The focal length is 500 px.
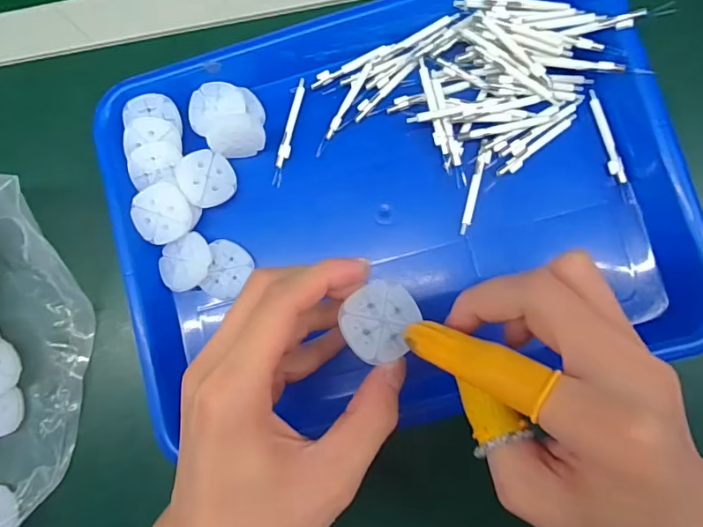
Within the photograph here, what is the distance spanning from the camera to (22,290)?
0.327m

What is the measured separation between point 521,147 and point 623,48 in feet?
0.249

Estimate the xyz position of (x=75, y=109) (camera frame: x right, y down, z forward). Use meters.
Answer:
(-0.208, -0.116, 0.360)

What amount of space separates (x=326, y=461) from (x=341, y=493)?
15mm

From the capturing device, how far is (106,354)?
32.9 centimetres

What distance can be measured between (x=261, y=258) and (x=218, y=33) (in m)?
0.162

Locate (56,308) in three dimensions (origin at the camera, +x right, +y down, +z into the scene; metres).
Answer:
(-0.196, 0.030, 0.319)

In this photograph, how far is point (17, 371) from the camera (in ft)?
1.030

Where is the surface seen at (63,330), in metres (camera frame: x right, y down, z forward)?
(-0.190, 0.044, 0.317)

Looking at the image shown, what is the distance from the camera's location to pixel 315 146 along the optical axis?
1.038 ft

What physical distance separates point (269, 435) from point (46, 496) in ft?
0.711

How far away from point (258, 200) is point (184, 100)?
8.0cm

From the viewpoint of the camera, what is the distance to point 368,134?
31.7cm

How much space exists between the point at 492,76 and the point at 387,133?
72 millimetres

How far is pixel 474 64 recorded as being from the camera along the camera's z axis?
1.027 ft

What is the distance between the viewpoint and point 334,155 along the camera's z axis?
12.46 inches

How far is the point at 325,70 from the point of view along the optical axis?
1.055ft

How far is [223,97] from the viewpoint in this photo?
0.311 meters
